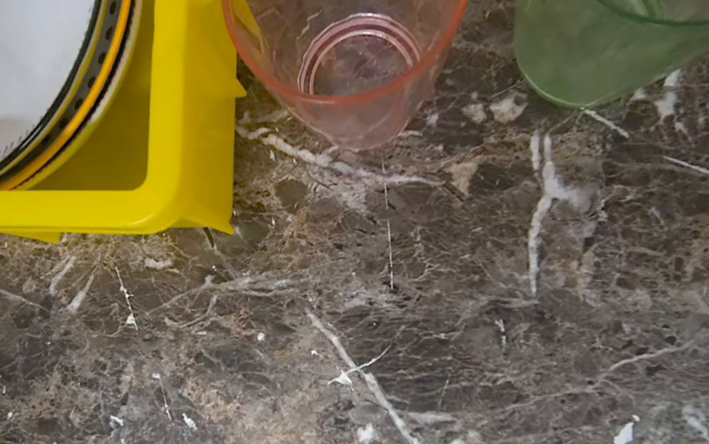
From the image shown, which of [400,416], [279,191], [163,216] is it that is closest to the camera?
[163,216]

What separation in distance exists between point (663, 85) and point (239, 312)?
22.1 centimetres

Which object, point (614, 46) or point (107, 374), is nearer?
point (614, 46)

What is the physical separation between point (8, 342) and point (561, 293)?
29.3 cm

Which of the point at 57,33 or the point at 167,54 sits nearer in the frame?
the point at 167,54

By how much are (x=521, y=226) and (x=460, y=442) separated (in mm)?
98

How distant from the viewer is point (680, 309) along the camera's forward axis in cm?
23.3

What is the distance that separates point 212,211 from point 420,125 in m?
0.110

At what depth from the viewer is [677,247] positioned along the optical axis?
0.777ft

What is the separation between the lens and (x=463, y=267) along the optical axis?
0.243 metres

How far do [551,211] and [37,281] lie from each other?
273 millimetres

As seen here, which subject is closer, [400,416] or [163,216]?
[163,216]

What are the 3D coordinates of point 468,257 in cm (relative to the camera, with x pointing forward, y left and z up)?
(24.4, -5.2, -1.7)

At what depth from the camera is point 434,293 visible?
24.2cm

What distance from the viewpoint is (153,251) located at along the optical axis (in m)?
0.258

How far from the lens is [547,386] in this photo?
9.16 inches

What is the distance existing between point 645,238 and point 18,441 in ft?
1.092

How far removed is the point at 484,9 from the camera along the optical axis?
26.0cm

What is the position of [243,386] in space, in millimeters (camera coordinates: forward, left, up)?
(243, 57, -79)

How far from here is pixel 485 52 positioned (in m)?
0.257

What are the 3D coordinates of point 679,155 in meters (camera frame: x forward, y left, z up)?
(0.243, -0.142, 0.026)

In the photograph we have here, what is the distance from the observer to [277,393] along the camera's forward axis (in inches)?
9.50

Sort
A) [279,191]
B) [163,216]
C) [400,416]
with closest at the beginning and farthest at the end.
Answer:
[163,216] < [400,416] < [279,191]
